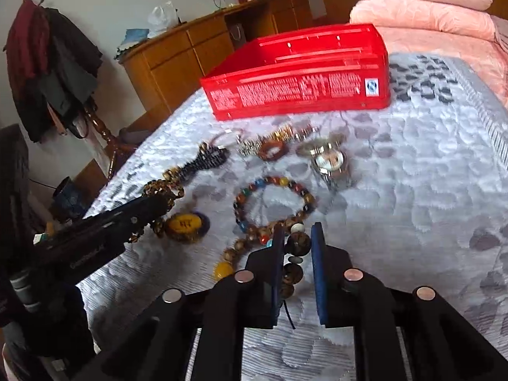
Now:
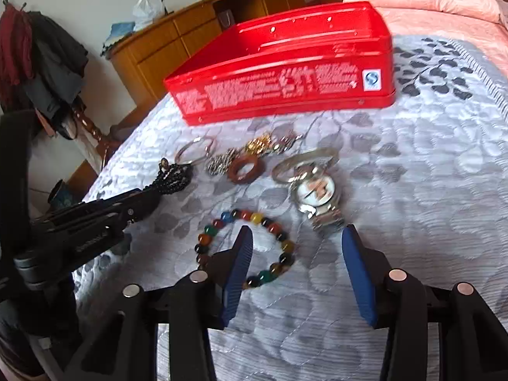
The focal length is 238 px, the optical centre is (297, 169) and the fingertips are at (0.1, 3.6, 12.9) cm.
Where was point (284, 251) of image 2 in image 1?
[306, 203]
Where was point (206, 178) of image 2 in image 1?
[239, 158]
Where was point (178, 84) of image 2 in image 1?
[214, 84]
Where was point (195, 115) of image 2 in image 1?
[226, 111]
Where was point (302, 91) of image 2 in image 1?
[317, 95]
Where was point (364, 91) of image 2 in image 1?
[366, 96]
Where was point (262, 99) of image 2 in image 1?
[285, 100]
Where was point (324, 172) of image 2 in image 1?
[336, 148]
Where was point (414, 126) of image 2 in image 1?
[404, 122]
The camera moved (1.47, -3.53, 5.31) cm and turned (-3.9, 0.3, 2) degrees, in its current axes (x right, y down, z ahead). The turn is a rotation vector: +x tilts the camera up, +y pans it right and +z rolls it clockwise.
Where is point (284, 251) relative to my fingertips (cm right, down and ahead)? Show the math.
In image 1: (306, 203)
Lens distortion: small
Corrected for the turn = (306, 203) rotated by (3.9, -0.3, -2) degrees = (306, 186)
Shift in y = 186 - 251 = -65 px
Pixels from centre = 186 - 169 = 17 px
Depth = (focal length * move down - pixels from centre * move ahead) / shift = (238 * (-3.53) - 17 * 5.31) / (-65) = (-840.14 - 90.27) / (-65) = -930.41 / (-65) = 14.3 cm
Right of the camera: about -0.8 cm
Down from the camera: about 5.1 cm
From the fingertips = (right, down, depth) - fingertips = (-0.8, 5.1, 14.3) - (0.1, 3.6, 12.9) = (-0.9, 1.5, 1.4) cm
Between the fingers? maybe
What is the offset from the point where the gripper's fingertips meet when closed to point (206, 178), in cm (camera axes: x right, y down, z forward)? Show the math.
In image 1: (239, 158)
Lens distortion: small
Corrected for the turn = (239, 158) rotated by (3.9, -0.3, -2) degrees = (237, 144)
Shift in y = 144 - 178 = -34 px
Pixels from centre = 144 - 169 = -25 px
Depth = (focal length * move down - pixels from centre * move ahead) / shift = (238 * (-3.53) - (-25) * 5.31) / (-34) = (-840.14 - (-132.75)) / (-34) = -707.39 / (-34) = 20.8 cm
Right of the camera: about -8.3 cm
Down from the camera: about 0.8 cm
From the fingertips = (right, down, depth) - fingertips = (-8.3, 0.8, 20.8) - (0.1, 3.6, 12.9) = (-8.4, -2.8, 7.9) cm
Between the fingers? no
